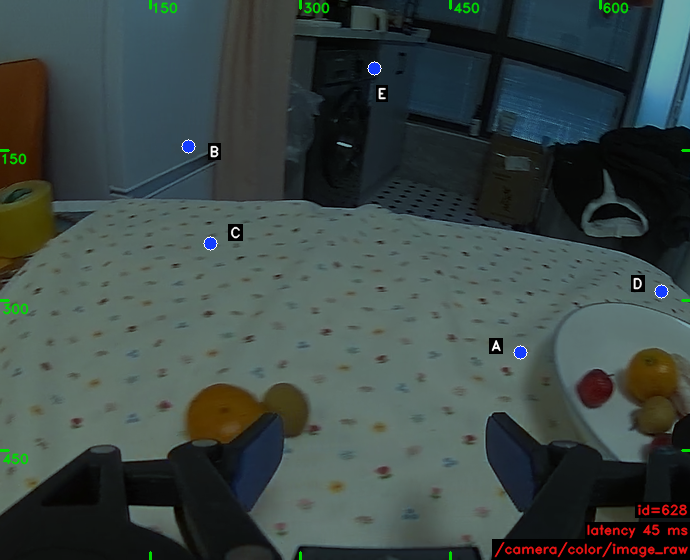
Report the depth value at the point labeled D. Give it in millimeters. 435 mm
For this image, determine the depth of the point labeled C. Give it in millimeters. 412 mm
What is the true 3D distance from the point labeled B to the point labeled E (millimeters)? 1216 mm
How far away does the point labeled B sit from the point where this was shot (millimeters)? 1043 mm
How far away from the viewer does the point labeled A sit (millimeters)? 314 mm
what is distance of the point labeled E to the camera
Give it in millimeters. 1953 mm
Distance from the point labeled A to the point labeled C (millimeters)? 279 mm
